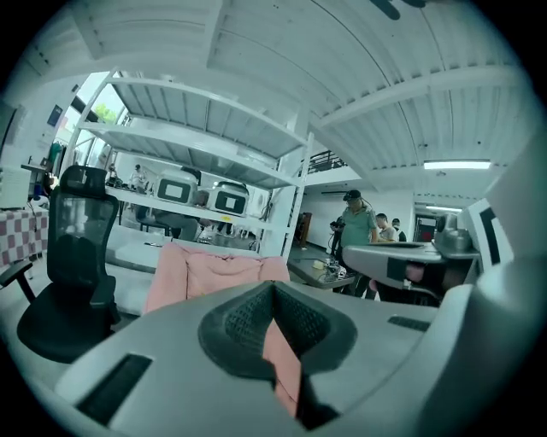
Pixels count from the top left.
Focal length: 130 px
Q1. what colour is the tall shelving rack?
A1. the shelving rack is white.

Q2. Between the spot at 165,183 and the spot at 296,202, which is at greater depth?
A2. spot at 296,202

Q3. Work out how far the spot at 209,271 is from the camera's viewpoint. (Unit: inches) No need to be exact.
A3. 21

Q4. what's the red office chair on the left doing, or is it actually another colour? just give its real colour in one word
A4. black

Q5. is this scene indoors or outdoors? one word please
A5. indoors

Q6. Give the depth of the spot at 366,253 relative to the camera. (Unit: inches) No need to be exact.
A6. 4

